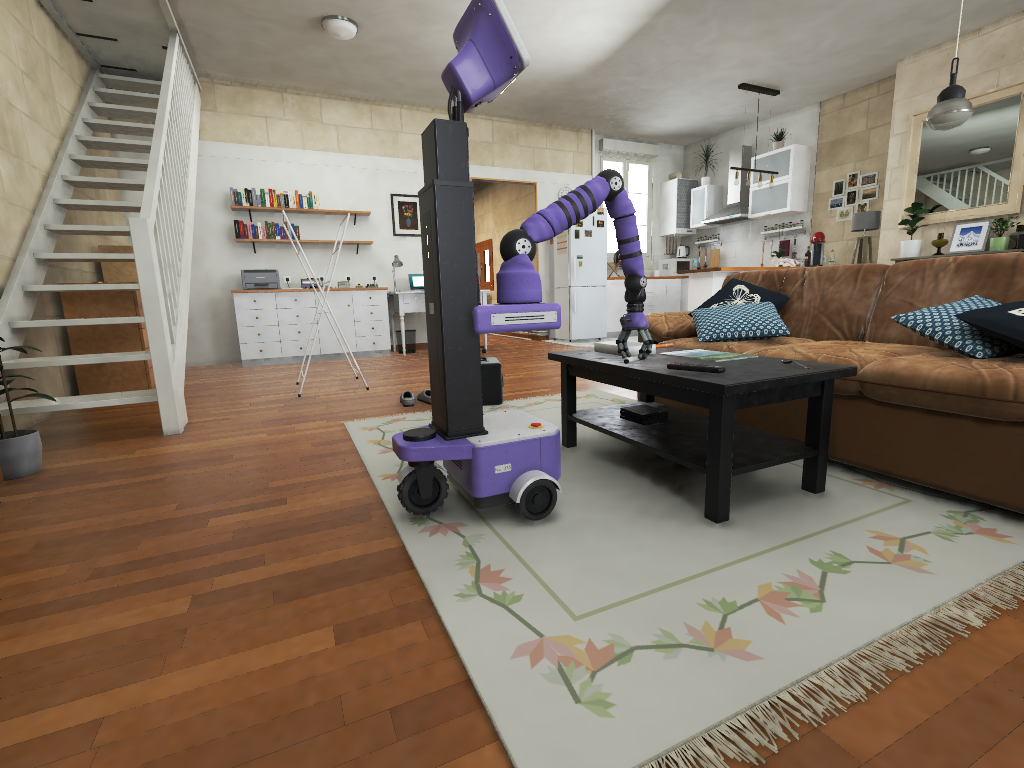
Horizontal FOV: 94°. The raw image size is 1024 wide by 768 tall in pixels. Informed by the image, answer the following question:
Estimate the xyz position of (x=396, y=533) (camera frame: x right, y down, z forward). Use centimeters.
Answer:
(-33.3, 43.1, 138.8)

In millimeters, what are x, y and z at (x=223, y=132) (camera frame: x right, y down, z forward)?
(-3185, -2777, 5318)

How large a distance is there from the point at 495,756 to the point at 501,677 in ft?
0.462

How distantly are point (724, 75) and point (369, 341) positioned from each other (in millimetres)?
4983

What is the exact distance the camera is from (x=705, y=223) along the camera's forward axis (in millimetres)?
7403

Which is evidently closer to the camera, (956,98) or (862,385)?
(862,385)

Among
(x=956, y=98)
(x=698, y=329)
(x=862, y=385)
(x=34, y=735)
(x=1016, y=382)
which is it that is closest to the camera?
(x=34, y=735)

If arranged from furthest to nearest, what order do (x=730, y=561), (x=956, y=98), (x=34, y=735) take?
1. (x=956, y=98)
2. (x=730, y=561)
3. (x=34, y=735)

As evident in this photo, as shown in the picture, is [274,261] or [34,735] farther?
[274,261]

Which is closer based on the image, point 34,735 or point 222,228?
point 34,735

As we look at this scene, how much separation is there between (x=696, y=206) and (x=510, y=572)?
782.4 cm

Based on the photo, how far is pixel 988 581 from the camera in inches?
42.10

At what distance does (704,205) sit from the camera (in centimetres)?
748.6

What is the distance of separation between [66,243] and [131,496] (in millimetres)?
3075

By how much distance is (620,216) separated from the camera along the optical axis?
61.78 inches

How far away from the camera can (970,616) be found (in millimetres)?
961

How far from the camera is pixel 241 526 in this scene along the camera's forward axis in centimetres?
146.3

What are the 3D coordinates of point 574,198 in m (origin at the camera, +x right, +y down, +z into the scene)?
(0.194, -0.575, 1.493)

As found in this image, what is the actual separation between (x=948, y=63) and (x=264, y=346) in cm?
749.8

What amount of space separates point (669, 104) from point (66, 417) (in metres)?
6.904

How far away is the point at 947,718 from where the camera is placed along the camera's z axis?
29.18 inches

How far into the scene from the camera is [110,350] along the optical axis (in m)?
3.421

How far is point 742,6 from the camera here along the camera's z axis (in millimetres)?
3991
